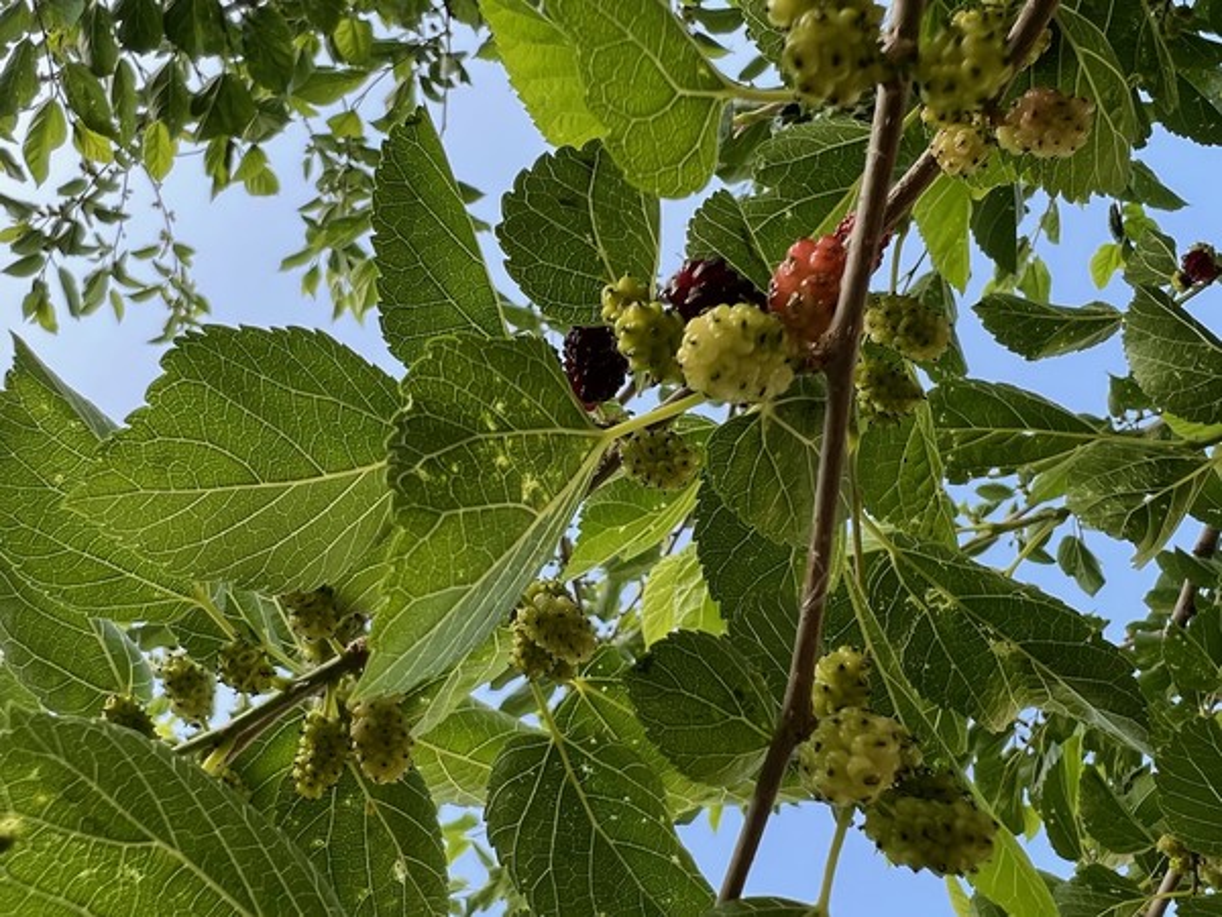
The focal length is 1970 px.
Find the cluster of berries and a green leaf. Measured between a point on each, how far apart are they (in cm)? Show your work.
Cluster of berries: pixel (889, 777), depth ≈ 28.8 cm
Green leaf: pixel (473, 498), depth ≈ 29.7 cm
Gap in the image plane ≈ 7.3 cm
Depth gap = 29.7 - 28.8 = 0.9 cm
Straight-line distance = √(gap in the image plane² + depth gap²) = √(7.3² + 0.9²) = 7.4 cm
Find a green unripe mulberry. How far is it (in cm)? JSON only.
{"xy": [931, 826], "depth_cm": 28.9}
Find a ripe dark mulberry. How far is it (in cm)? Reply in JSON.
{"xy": [593, 363], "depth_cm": 34.8}
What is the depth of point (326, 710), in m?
0.364
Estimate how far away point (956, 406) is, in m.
0.454
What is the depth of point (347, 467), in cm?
33.3
